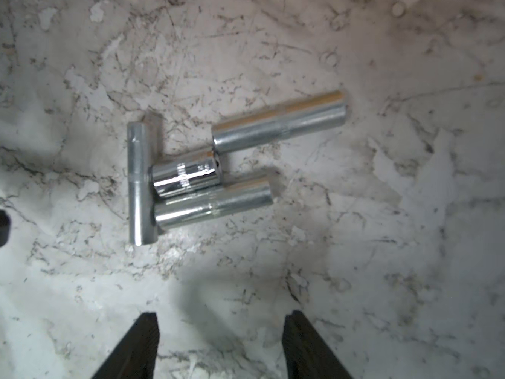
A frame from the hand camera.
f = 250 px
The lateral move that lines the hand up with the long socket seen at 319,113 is 34mm right.
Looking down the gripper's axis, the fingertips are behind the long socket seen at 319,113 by 31mm.
